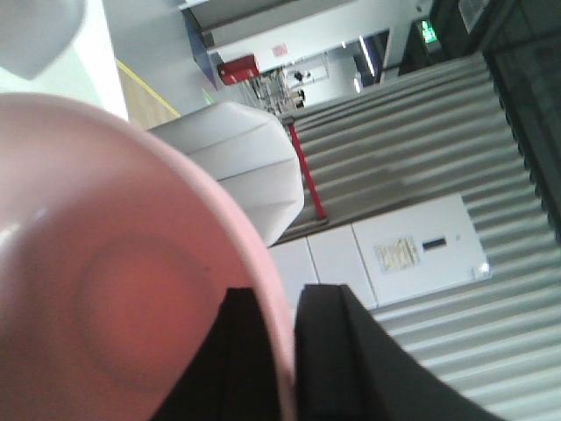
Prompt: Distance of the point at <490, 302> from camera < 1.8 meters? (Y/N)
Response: N

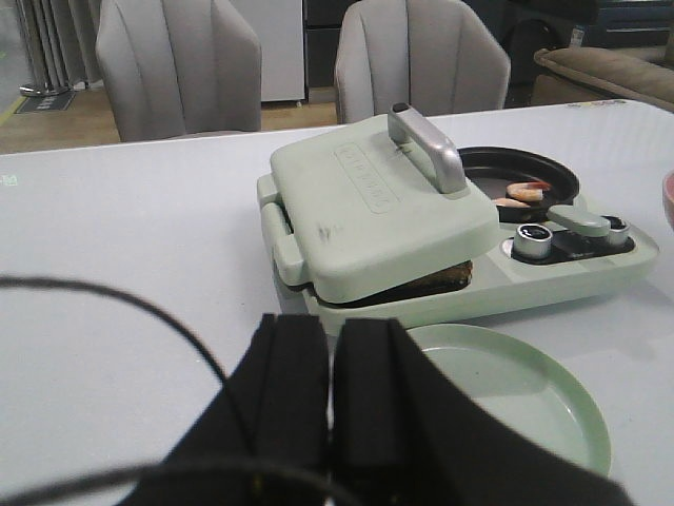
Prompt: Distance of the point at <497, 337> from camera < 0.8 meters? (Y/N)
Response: Y

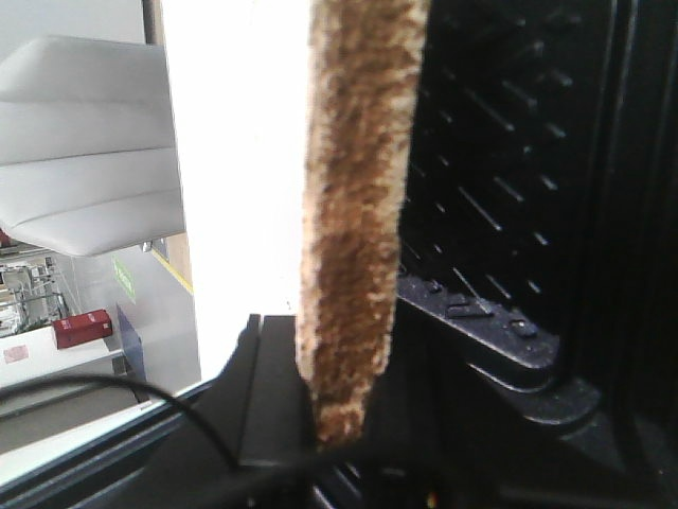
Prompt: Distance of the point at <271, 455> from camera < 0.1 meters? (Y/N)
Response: Y

